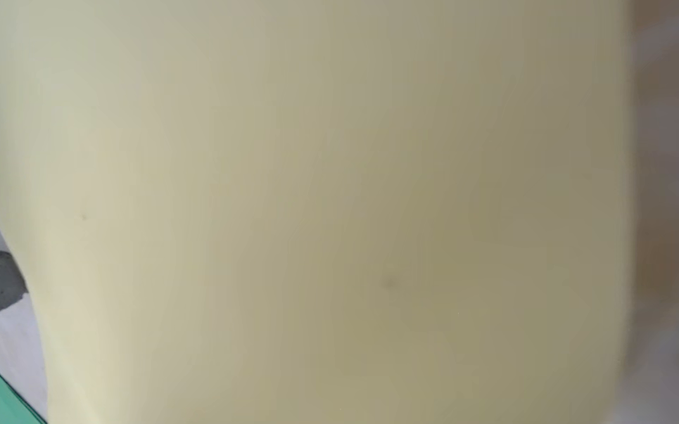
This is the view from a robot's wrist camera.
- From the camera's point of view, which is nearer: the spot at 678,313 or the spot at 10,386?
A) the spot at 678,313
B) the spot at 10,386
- A) the spot at 678,313
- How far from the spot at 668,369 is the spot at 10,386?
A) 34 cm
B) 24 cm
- A) 34 cm
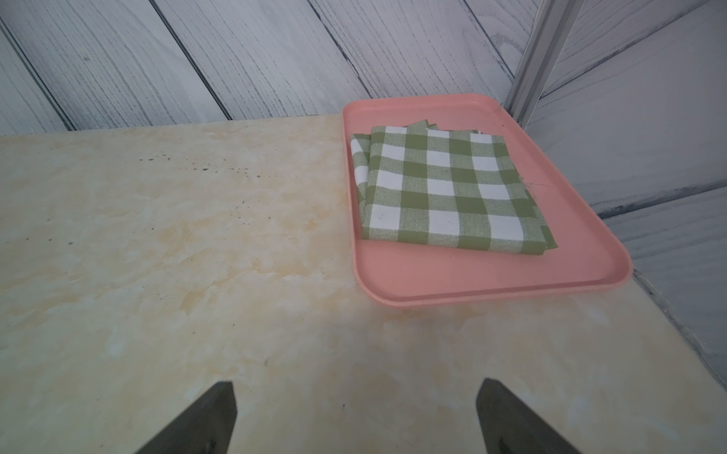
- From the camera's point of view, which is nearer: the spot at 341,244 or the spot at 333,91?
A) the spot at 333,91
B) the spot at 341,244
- B) the spot at 341,244
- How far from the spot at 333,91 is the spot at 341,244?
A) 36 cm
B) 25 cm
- B) 25 cm
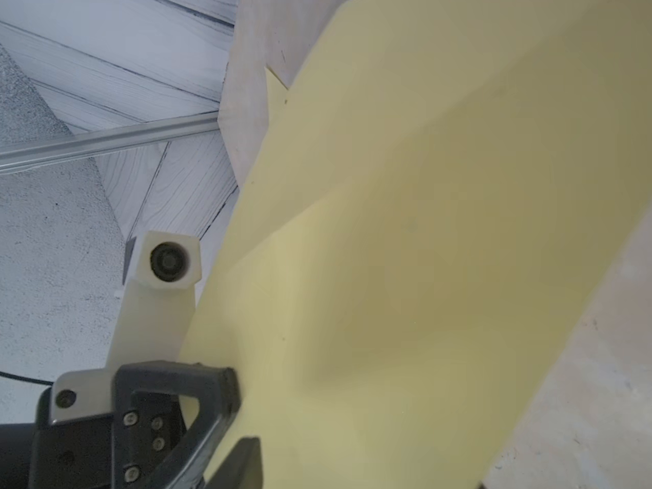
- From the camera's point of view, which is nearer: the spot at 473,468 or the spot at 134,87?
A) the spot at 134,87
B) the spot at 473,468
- B) the spot at 473,468
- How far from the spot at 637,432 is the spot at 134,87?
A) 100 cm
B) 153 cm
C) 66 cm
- C) 66 cm
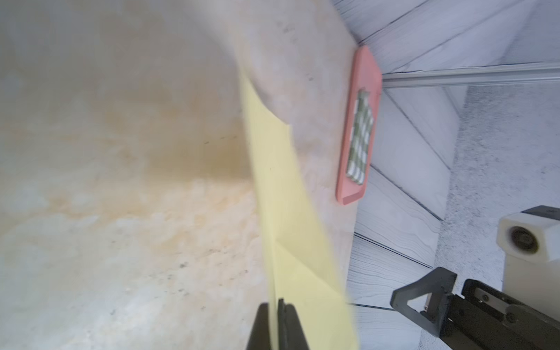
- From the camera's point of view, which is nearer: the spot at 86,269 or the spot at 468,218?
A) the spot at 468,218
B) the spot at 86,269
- B) the spot at 86,269
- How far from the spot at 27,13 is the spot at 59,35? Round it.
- 1 cm
